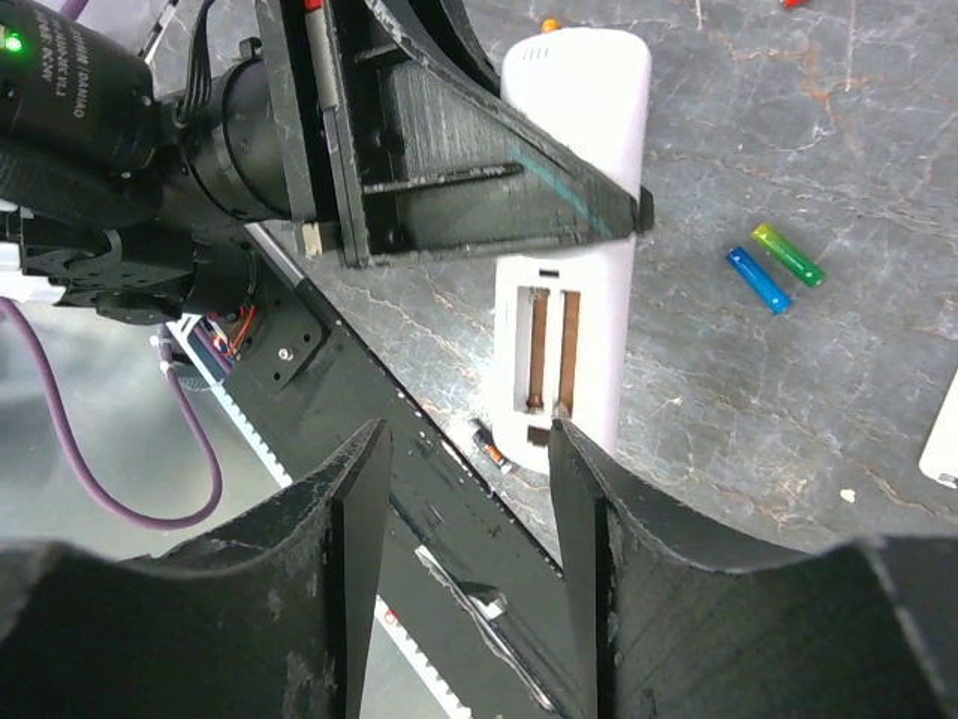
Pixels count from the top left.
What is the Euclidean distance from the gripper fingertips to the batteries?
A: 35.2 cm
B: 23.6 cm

B

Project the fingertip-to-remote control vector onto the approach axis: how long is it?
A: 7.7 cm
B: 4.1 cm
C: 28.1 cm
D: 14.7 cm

B

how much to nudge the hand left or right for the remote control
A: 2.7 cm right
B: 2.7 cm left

A

